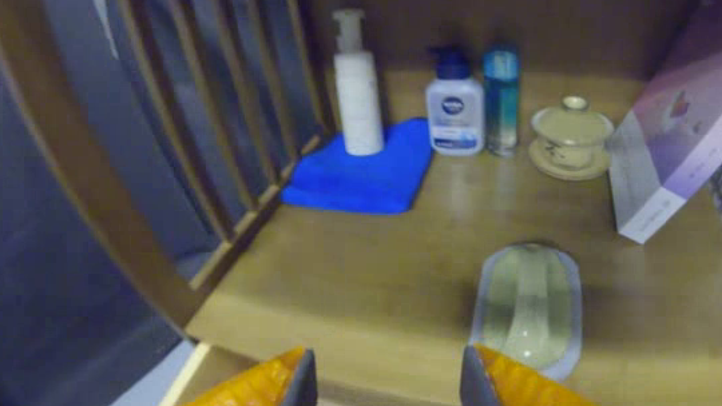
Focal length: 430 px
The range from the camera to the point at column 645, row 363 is 229 mm.
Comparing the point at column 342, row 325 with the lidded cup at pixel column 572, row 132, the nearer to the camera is the point at column 342, row 325.
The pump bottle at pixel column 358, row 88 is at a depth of 442 mm.
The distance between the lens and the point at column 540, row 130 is 390 mm.
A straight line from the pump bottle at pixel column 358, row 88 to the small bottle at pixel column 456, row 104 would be 105 mm long.
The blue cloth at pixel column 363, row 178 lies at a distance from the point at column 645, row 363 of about 315 mm.
